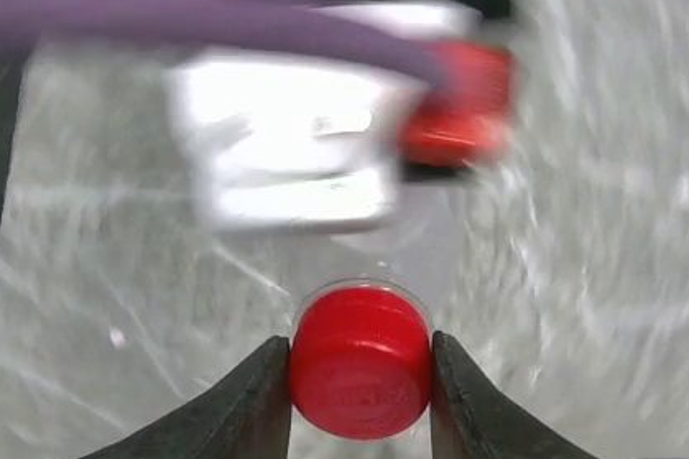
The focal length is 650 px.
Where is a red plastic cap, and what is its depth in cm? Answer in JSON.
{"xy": [360, 359], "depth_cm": 13.6}
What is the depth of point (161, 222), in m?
0.378
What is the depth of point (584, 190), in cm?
42.5
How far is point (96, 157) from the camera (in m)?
0.364
